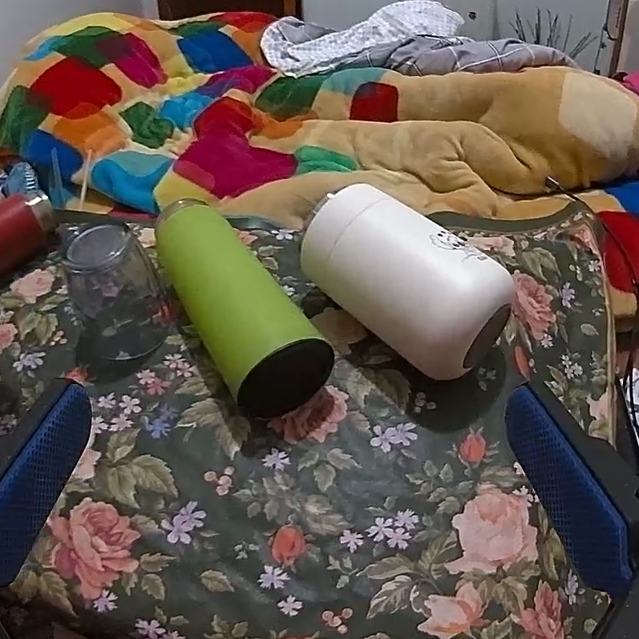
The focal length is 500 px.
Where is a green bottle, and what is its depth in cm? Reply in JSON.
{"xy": [240, 312], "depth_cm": 29.2}
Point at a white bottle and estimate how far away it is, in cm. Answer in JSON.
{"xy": [402, 278], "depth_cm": 28.6}
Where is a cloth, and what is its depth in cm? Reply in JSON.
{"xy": [310, 518], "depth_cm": 24.8}
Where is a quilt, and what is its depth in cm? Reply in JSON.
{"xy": [310, 116], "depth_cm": 81.6}
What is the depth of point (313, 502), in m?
0.256
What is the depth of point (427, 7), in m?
1.017
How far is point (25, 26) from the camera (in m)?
1.674
